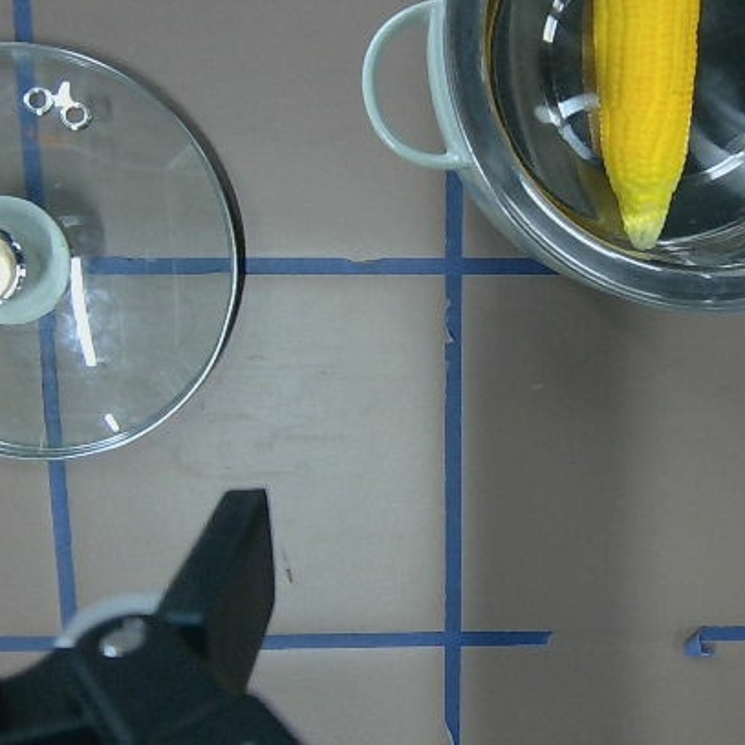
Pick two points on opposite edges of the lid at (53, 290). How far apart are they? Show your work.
Actual size ~ 23.9 cm
Edges: (53, 48), (53, 456)
Size in the image = 456 - 48 = 408 px
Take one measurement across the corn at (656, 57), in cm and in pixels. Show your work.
Actual size ~ 4.8 cm
Edges: (593, 56), (695, 59)
Size in the image = sqrt((695 - 593)**2 + (59 - 56)**2) = 102 px
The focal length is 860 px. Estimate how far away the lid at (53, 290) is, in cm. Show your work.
Depth = focal length * actual size / size in the image = 860 * 23.9 / 408 = 50.4 cm
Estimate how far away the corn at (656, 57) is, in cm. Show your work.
Depth = focal length * actual size / size in the image = 860 * 4.8 / 102 = 40.5 cm
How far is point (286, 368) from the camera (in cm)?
51.2
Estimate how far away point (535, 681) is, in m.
0.548
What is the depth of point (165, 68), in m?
0.483
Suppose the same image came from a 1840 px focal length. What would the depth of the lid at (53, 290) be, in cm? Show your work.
Depth = focal length * actual size / size in the image = 1840 * 23.9 / 408 = 107.8 cm
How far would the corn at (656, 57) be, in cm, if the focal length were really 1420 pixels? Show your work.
Depth = focal length * actual size / size in the image = 1420 * 4.8 / 102 = 66.8 cm
